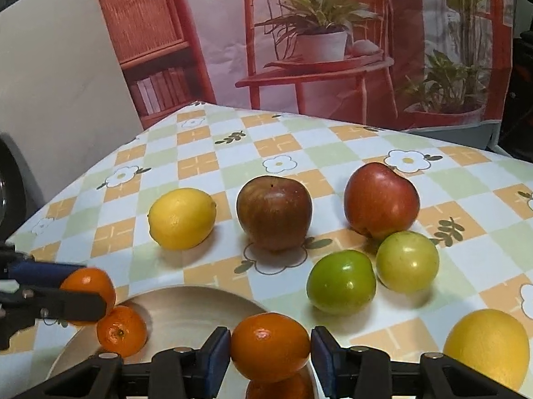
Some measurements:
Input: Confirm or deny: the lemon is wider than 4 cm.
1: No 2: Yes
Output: 2: Yes
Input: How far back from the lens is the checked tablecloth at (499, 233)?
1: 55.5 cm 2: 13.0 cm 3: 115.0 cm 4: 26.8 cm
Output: 4: 26.8 cm
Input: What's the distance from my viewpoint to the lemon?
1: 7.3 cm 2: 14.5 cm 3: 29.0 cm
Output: 3: 29.0 cm
